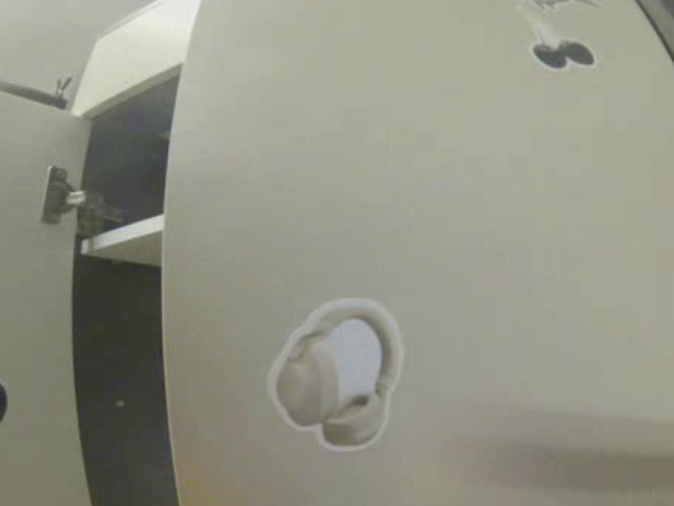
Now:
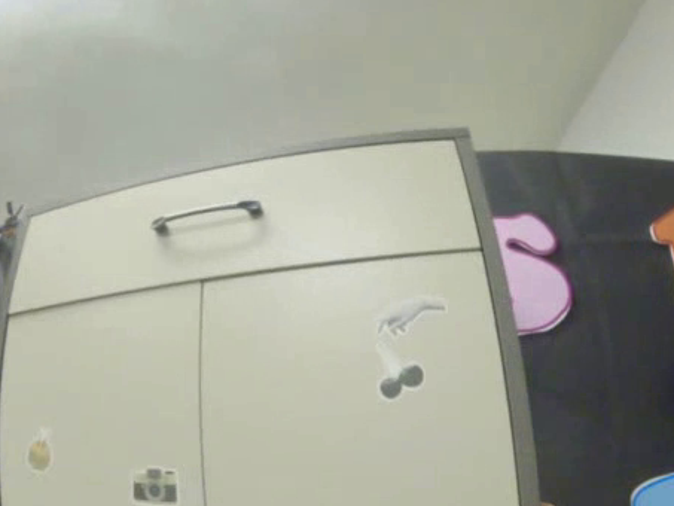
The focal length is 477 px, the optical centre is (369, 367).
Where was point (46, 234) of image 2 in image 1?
[115, 49]
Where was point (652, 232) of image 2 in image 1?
out of view
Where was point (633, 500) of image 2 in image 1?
out of view
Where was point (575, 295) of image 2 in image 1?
out of view
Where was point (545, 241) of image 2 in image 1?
out of view
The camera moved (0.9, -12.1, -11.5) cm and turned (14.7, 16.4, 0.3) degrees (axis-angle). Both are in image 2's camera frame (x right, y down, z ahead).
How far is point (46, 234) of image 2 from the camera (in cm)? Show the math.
In image 1: (115, 49)
Lens distortion: too large to triangulate
Depth by eye ≈ 47.0 cm
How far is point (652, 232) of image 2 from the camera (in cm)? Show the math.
In image 1: out of view, so can't triangulate
Depth by eye ≈ 72.9 cm
